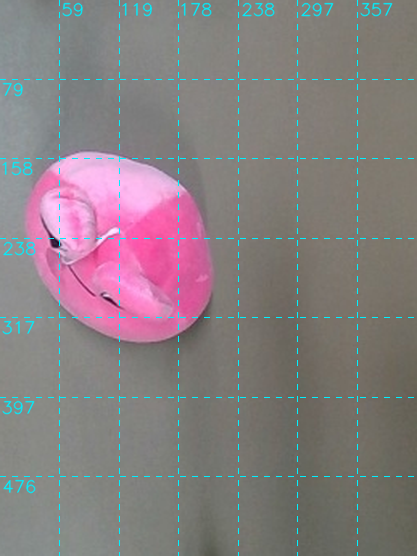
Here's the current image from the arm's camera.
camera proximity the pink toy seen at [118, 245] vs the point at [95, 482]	the pink toy seen at [118, 245]
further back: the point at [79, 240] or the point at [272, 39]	the point at [272, 39]
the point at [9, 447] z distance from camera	628 millimeters
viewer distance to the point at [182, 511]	672 millimeters
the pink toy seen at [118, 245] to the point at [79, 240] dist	40 millimeters
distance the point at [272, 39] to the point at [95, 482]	498 millimeters
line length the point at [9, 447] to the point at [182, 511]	191 millimeters
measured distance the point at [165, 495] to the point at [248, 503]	92 millimeters
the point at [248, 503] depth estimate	687 millimeters
